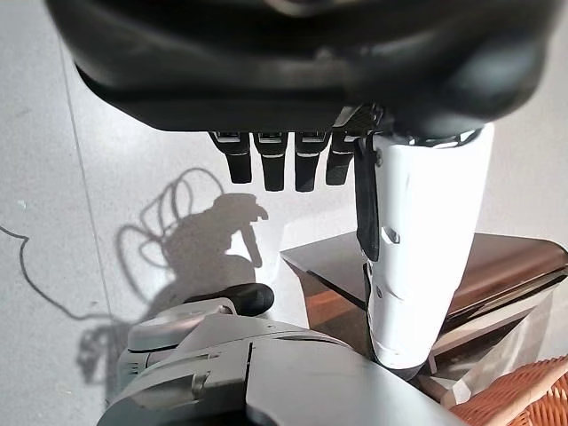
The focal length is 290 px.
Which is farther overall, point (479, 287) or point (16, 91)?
point (16, 91)

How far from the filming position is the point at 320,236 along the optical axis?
56.2 cm

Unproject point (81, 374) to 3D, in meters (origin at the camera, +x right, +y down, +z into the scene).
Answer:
(-0.330, 0.260, 0.451)

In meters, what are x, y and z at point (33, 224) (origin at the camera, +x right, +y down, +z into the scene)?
(-0.404, 0.025, 0.449)

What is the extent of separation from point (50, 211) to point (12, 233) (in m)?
0.059

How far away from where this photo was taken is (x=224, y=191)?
20.84 inches

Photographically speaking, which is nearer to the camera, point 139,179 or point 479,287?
point 479,287

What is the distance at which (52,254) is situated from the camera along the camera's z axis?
1.486 ft

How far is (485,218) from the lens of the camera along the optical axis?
2.057 ft

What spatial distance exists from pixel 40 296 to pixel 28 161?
0.214 m

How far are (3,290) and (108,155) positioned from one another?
255 mm

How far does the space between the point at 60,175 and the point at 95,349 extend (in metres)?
0.284

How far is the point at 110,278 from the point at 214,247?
0.170 metres

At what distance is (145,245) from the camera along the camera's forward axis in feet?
1.602

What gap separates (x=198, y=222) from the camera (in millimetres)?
513

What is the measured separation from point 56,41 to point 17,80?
0.294ft

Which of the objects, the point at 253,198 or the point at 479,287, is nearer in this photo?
the point at 479,287

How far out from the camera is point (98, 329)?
1.513 ft

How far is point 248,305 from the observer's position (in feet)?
1.626

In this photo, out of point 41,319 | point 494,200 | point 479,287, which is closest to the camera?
point 479,287

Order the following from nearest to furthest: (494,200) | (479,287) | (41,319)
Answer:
(479,287)
(41,319)
(494,200)

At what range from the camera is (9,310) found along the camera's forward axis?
434 mm

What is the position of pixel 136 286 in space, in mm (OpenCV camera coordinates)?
(-258, 128, 480)
